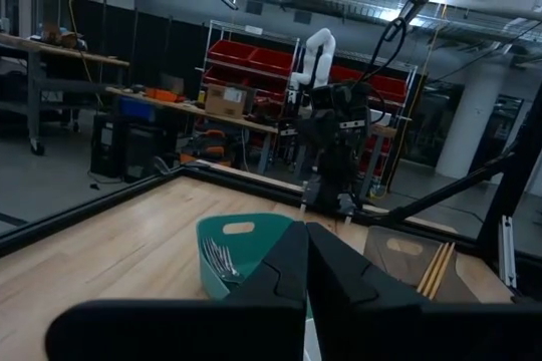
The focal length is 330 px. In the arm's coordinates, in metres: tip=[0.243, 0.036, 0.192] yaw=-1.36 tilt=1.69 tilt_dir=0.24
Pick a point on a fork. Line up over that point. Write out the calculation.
Fork: pixel (218, 252)
Spot straight below the gripper: below the image
Gap right in the image ~ -0.053 m
Gap up in the image ~ 0.288 m
Image right, in the arm's axes = (cos(yaw), sin(yaw)) = (cos(-1.36), sin(-1.36)) = (0.209, -0.978)
Image up, in the arm's axes = (-sin(yaw), cos(yaw)) = (0.978, 0.209)
Move = gap right * image right + gap up * image up = -0.053 * (0.209, -0.978) + 0.288 * (0.978, 0.209) = (0.271, 0.112) m
New position = tip + move = (0.243, 0.036) + (0.271, 0.112) = (0.514, 0.148) m
Length of the move = sqrt(0.271**2 + 0.112**2) = 0.293 m
Already lined up (within 0.02 m)? 0.293 >= 0.02, so no
